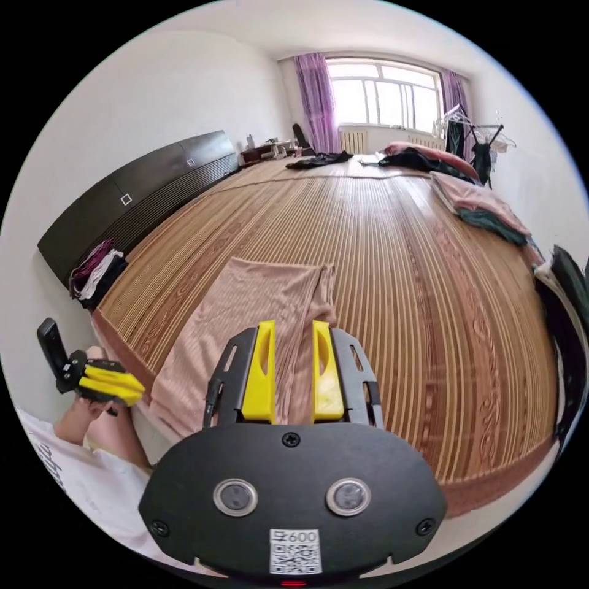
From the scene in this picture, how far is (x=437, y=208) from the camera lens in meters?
0.40

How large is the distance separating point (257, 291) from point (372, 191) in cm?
59.9

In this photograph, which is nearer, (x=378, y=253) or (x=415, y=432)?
(x=415, y=432)

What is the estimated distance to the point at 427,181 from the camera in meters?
0.52

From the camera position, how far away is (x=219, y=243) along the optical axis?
1.671 feet

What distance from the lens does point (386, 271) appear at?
0.32 m

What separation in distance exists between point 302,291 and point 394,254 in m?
0.22

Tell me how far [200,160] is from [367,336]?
6.572 feet

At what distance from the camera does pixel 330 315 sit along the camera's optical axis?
0.27 meters

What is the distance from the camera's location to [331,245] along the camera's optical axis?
394mm

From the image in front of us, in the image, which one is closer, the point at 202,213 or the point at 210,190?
the point at 202,213

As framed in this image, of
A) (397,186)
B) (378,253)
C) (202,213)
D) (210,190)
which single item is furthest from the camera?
(210,190)

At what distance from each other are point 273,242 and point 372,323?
1.075 feet

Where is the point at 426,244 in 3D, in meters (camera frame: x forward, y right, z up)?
(0.326, 0.310, 0.134)

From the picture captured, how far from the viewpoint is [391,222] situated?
16.29 inches

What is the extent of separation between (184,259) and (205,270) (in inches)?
6.28

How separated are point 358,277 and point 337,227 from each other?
19.5cm

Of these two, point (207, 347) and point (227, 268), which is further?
point (227, 268)

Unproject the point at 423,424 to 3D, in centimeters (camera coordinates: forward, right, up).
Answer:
(14.9, 16.3, -15.6)

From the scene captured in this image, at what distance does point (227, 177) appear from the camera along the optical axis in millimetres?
1540

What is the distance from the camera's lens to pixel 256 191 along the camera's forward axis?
0.78m

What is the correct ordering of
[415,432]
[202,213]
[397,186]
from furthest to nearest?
[202,213]
[397,186]
[415,432]

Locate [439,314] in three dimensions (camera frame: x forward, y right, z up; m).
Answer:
(0.226, 0.239, -0.022)
